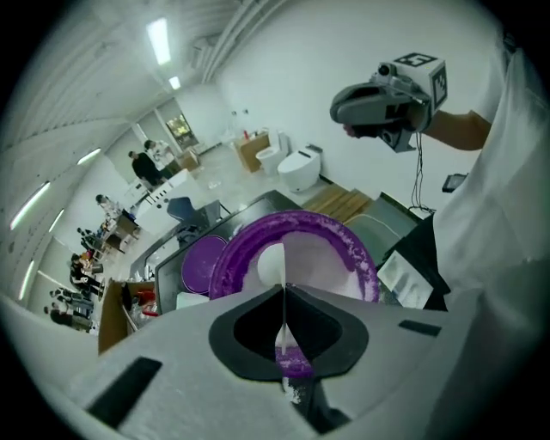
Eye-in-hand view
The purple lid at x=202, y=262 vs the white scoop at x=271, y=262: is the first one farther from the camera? Yes.
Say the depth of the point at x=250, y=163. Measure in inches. About 102.5 inches.
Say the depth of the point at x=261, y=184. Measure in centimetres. About 243.4 centimetres.
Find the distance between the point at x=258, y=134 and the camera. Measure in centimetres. About 241.9 centimetres.
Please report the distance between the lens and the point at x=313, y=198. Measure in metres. About 1.798 metres.
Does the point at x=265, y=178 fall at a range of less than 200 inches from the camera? Yes.
